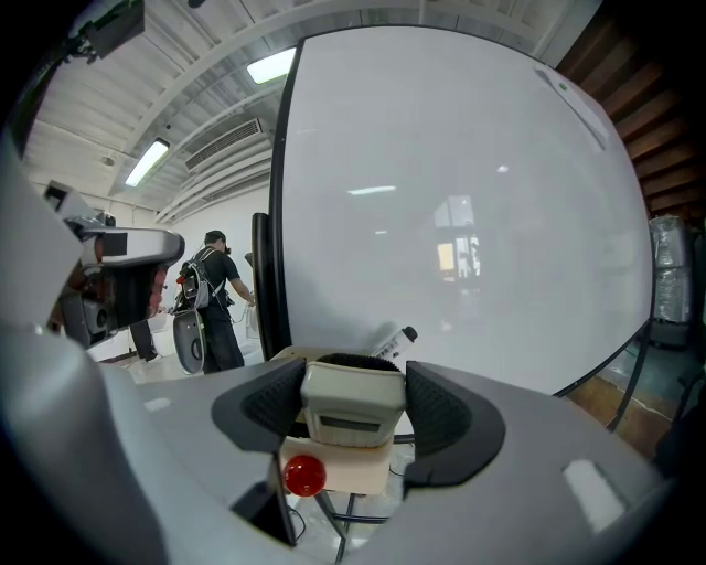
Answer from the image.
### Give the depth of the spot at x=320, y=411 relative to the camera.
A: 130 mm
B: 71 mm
B

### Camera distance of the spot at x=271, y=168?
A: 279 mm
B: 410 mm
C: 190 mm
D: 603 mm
C

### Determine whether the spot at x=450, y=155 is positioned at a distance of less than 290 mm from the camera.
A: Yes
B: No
A

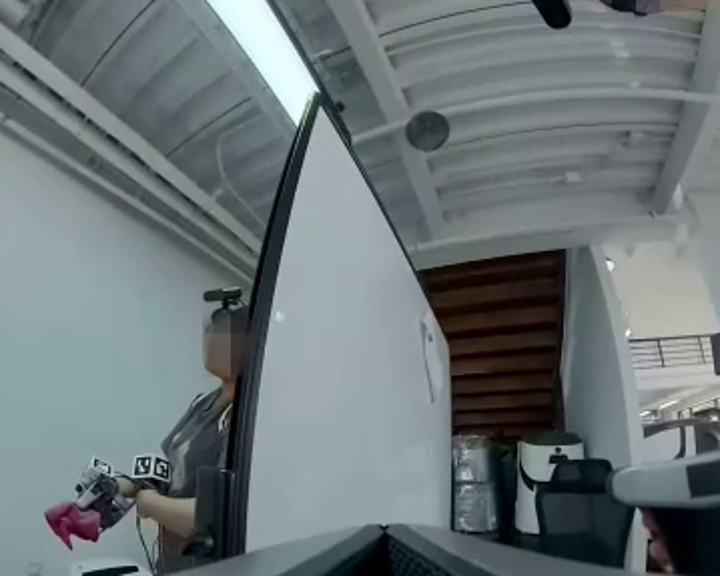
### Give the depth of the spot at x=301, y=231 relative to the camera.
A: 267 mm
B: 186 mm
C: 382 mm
C

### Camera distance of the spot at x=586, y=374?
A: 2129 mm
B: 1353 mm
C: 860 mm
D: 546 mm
A

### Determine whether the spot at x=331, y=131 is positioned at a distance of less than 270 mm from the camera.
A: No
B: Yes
A

